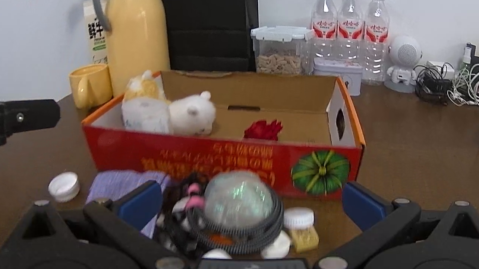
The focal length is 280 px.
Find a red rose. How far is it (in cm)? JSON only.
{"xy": [261, 130], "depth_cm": 35.4}
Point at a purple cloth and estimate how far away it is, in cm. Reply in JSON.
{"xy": [112, 184], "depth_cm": 25.6}
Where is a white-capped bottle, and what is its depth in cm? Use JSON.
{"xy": [350, 19], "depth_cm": 58.8}
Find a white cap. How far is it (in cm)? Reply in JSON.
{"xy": [296, 217], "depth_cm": 24.2}
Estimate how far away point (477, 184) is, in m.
0.278
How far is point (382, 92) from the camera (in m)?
0.600
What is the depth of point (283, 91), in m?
0.478
